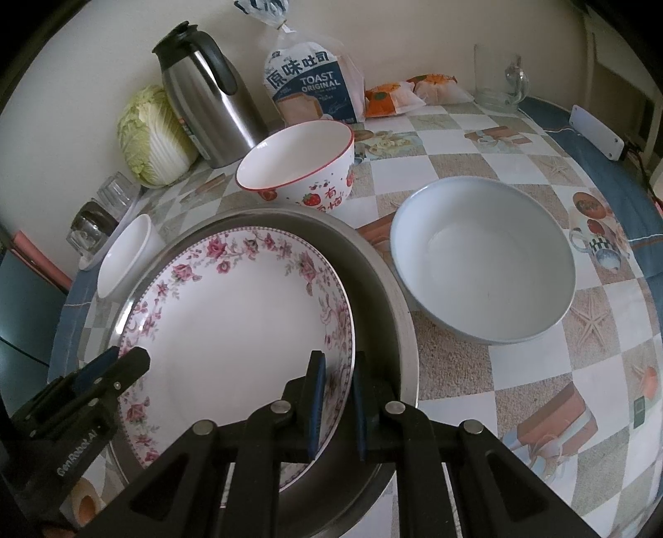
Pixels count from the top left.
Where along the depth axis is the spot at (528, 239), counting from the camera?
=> 13.0 centimetres
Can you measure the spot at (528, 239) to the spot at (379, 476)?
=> 16.2 centimetres
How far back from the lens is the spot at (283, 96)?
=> 28.3 centimetres
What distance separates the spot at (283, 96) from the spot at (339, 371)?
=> 37.1 centimetres
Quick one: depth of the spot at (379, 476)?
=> 8.1 centimetres
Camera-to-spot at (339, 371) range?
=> 11.8 centimetres
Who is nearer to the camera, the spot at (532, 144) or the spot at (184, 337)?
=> the spot at (184, 337)
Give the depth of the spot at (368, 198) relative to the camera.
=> 23.3 centimetres
